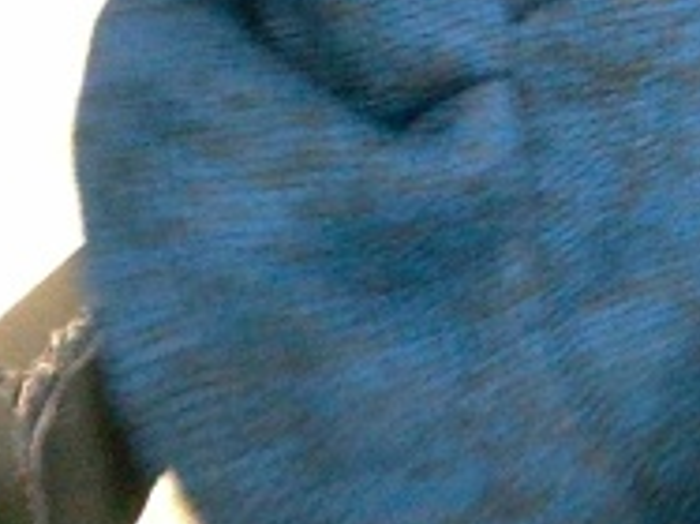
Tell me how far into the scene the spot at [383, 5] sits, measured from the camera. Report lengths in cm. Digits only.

9.0

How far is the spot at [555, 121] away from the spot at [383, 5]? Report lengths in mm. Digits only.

26

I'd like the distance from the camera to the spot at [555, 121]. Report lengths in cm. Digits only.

9.8

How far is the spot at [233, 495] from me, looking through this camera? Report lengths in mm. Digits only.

81

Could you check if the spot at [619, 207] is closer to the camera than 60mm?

no

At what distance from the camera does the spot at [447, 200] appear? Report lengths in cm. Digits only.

8.9

